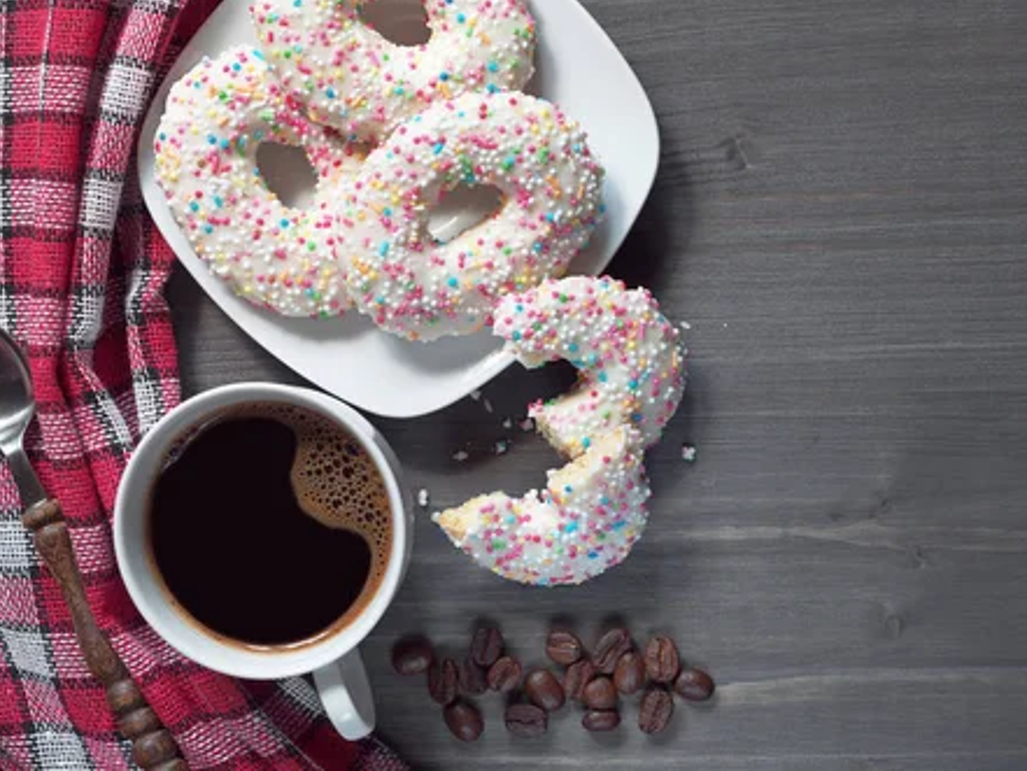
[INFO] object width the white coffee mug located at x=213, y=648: 0.084 meters.
